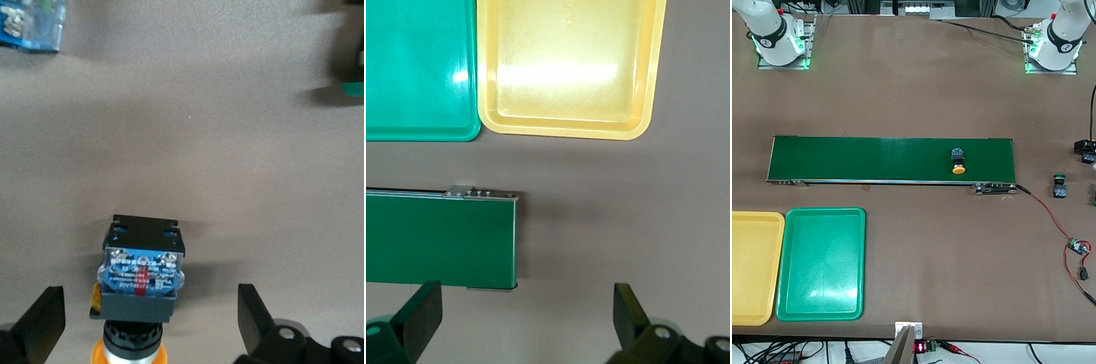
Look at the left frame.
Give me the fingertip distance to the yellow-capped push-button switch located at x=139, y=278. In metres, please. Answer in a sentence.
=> Right now, the yellow-capped push-button switch located at x=139, y=278 is 0.038 metres from the gripper tips.
